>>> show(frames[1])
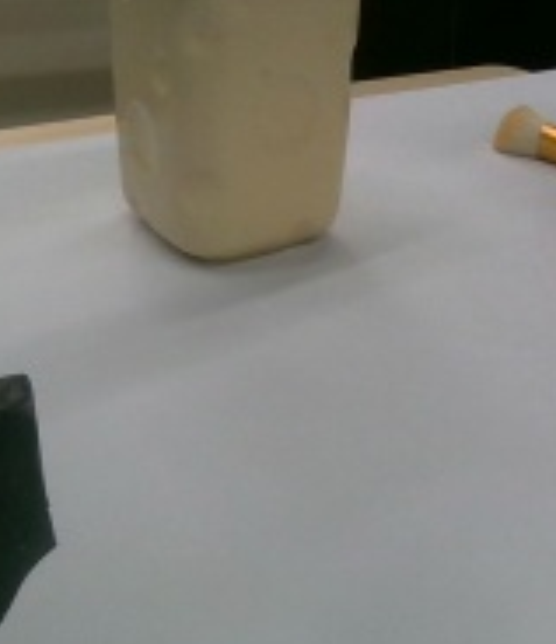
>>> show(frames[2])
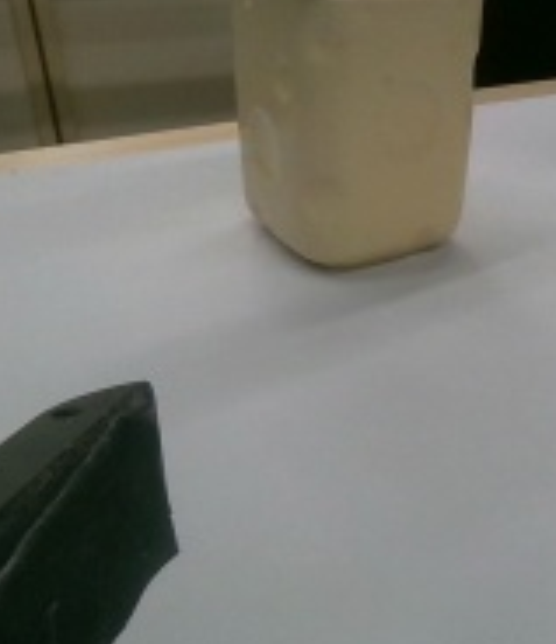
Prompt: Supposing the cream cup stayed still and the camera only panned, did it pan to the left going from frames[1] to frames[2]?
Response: yes

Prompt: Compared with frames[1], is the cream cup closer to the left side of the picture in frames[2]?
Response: no

